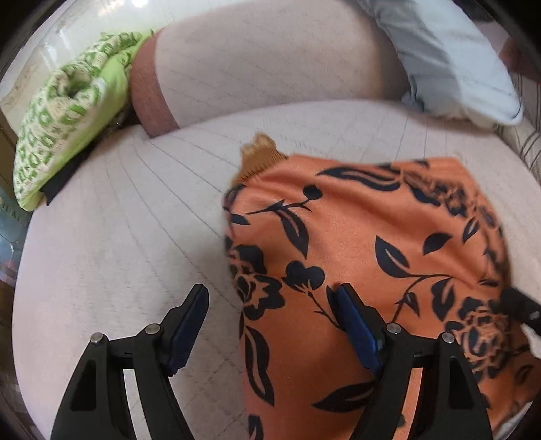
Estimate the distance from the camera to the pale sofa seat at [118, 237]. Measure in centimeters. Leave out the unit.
20.2
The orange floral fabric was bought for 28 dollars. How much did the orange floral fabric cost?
The orange floral fabric cost 28 dollars.
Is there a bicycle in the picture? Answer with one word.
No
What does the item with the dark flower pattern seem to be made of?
Thin woven fabric
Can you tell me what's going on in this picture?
Black gripper fingers are near an orange cloth with a dark floral print, which lies on a pale cushioned surface with pillows and a green and white patterned cloth behind it.
